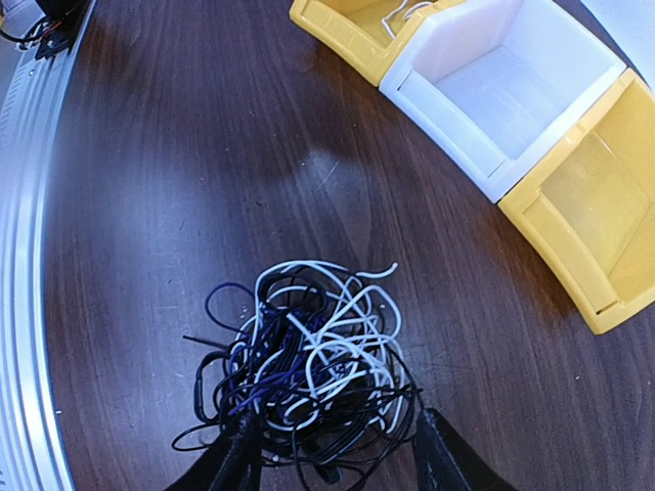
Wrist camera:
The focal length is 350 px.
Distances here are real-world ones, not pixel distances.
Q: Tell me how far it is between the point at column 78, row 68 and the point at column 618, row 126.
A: About 57.5 cm
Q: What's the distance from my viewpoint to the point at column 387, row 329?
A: About 21.7 cm
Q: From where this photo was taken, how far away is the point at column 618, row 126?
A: About 22.6 cm
